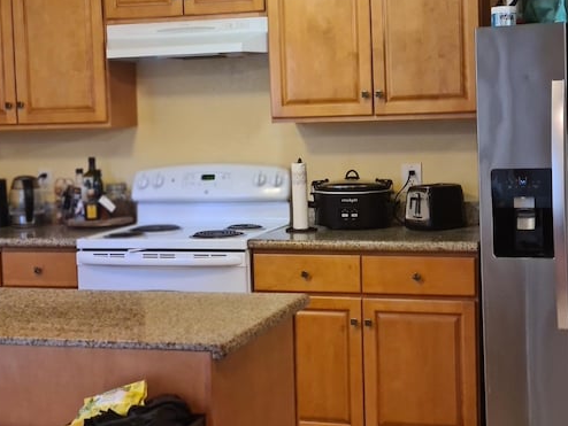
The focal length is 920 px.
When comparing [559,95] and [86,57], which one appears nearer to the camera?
[559,95]

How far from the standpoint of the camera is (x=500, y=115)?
3.13 meters

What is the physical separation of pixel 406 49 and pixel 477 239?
82 centimetres

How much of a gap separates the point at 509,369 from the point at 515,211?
56 cm

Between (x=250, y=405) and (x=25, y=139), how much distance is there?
3103 millimetres

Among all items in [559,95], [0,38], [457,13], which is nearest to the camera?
[559,95]

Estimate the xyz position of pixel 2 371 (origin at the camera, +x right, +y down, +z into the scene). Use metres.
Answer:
(-0.59, 0.33, 1.96)

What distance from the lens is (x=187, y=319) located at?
193cm

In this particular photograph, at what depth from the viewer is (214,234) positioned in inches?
151

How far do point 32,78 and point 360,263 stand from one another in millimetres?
1789

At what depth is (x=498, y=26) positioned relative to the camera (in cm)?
312

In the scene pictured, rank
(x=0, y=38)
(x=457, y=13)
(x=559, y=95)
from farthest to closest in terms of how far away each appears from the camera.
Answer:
(x=0, y=38), (x=457, y=13), (x=559, y=95)

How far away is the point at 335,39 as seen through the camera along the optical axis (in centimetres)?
377

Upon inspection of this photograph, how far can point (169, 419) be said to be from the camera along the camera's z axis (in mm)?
1643

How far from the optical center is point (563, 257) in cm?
306

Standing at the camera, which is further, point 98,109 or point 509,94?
point 98,109

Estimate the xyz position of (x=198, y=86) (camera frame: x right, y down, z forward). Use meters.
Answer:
(-0.40, -0.60, 4.34)

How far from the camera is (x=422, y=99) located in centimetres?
368

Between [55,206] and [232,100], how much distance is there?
1.07 m

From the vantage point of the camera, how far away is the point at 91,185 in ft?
14.3

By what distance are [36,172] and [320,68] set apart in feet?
5.54

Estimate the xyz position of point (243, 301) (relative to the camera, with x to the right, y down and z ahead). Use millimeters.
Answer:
(-93, 202, 2110)

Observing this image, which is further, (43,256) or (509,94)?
(43,256)
